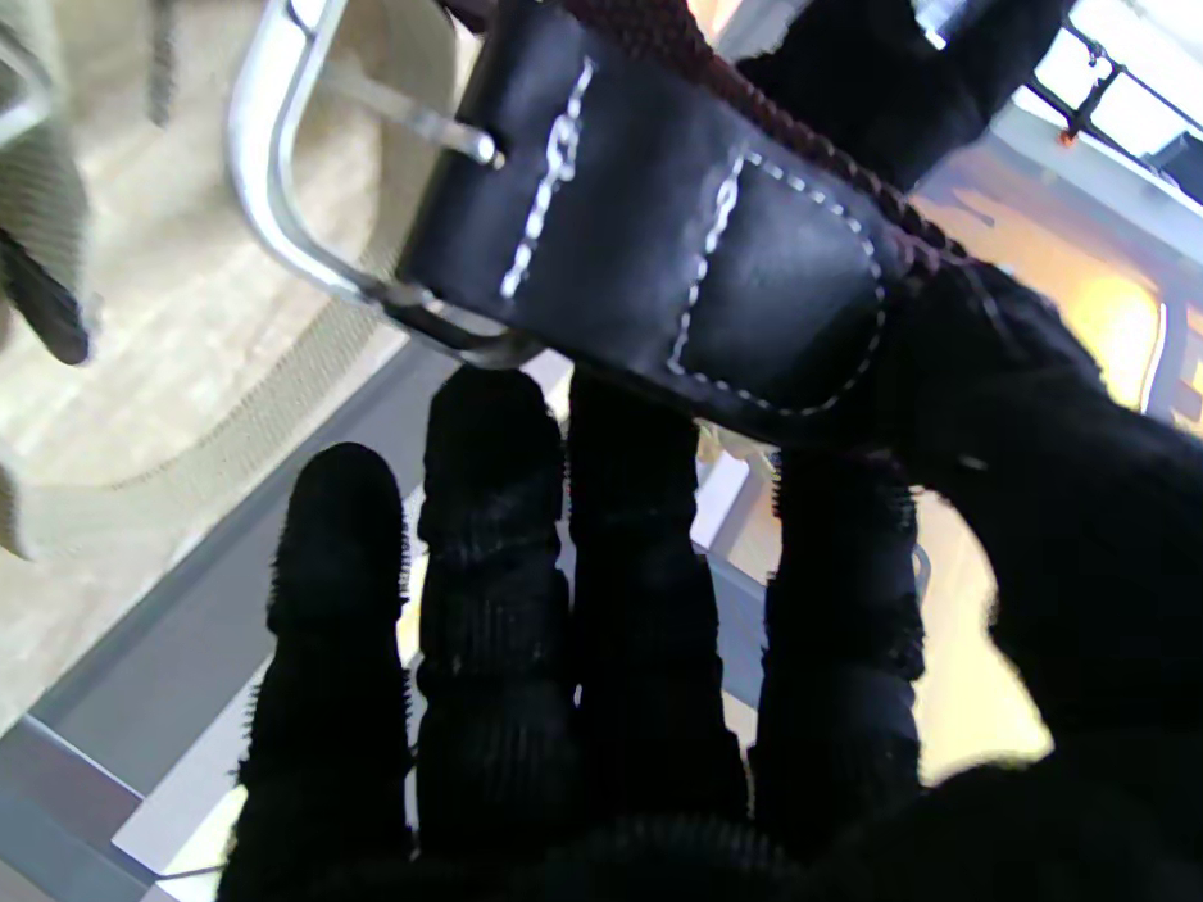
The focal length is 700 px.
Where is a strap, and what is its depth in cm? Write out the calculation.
Location: (658, 241)
Opposite edges: (614, 376), (733, 110)
Apparent size = √((733 − 614)² + (376 − 110)²) = 291 px
Actual size ≈ 3.1 cm
Depth = focal length × actual size / apparent size = 700 × 3.1 / 291 = 7.5 cm
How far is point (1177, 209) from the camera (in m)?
1.007
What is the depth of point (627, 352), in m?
0.078
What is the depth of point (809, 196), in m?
0.081
